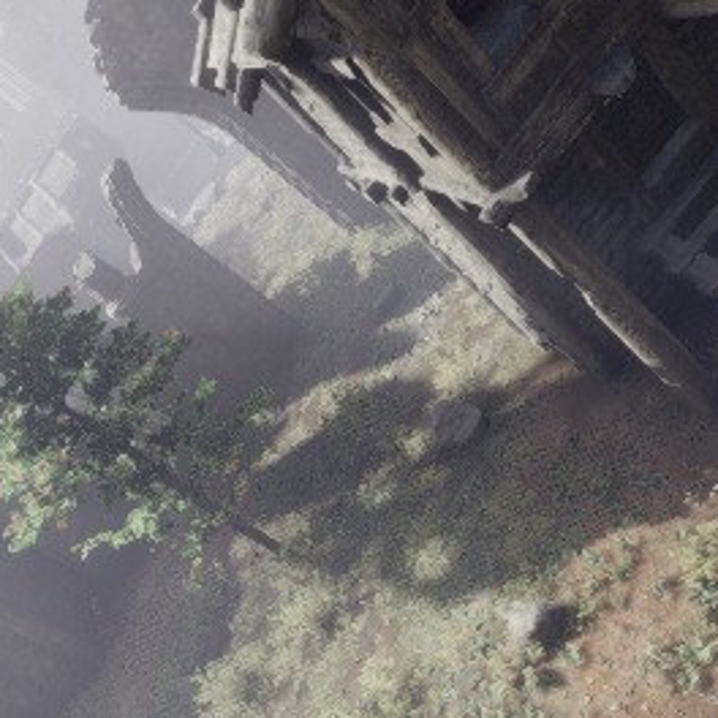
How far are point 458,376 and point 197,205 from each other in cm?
5299

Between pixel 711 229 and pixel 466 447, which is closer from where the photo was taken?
pixel 711 229

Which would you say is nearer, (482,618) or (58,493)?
(482,618)

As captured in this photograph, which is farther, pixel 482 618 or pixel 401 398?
pixel 401 398

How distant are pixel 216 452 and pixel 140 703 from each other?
7.14 m

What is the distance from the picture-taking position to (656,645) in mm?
10217

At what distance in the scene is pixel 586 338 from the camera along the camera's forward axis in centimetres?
1381

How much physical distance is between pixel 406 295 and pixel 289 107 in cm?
871

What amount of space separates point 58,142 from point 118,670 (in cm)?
4207

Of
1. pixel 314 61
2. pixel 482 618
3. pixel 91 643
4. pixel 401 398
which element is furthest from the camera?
pixel 91 643

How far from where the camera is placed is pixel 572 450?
45.0 ft

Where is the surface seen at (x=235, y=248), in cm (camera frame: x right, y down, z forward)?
(-559, -453, 3884)

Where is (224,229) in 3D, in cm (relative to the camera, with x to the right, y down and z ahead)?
(-680, -599, 4362)

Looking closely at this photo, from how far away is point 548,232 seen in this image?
10.7 m

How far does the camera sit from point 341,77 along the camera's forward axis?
1125 centimetres

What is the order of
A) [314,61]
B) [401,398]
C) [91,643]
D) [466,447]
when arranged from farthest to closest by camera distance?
1. [91,643]
2. [401,398]
3. [466,447]
4. [314,61]

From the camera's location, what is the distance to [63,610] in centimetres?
2364

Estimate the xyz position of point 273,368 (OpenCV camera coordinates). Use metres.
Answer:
(-2.69, 0.43, 26.36)

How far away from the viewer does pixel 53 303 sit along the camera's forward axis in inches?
645

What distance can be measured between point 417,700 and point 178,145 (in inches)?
2952

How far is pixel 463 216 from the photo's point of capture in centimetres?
1270

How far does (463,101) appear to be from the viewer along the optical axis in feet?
33.1

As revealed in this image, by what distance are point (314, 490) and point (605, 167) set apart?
30.8ft
